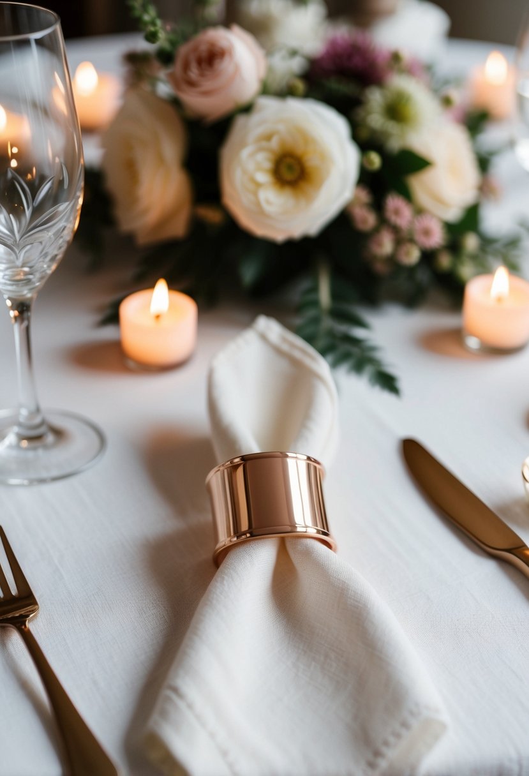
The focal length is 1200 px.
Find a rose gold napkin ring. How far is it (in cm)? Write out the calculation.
Position in the image: (267, 499)
Edges: (212, 505), (322, 492)
Size in the image = sqrt((322 - 212)**2 + (505 - 492)**2) = 111 px
Physical size ~ 4.7 cm
Depth = focal length * physical size / size in the image = 1200 * 4.7 / 111 = 50.8 cm
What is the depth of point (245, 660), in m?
0.47
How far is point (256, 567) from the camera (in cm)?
49.3
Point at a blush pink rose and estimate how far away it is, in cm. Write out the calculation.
Position in the image: (218, 71)
Edges: (182, 103), (255, 39)
Size in the image = sqrt((255 - 182)**2 + (103 - 39)**2) = 97 px
Physical size ~ 5.3 cm
Depth = focal length * physical size / size in the image = 1200 * 5.3 / 97 = 65.6 cm
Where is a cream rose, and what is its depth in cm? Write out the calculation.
Position in the image: (147, 169)
Edges: (138, 89), (157, 240)
Size in the image = sqrt((157 - 138)**2 + (240 - 89)**2) = 152 px
Physical size ~ 8.9 cm
Depth = focal length * physical size / size in the image = 1200 * 8.9 / 152 = 70.3 cm
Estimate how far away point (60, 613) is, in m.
0.49
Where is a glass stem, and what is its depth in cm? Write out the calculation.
Position in the image: (25, 376)
Edges: (18, 299), (34, 442)
Size in the image = sqrt((34 - 18)**2 + (442 - 299)**2) = 144 px
Physical size ~ 6.8 cm
Depth = focal length * physical size / size in the image = 1200 * 6.8 / 144 = 56.7 cm
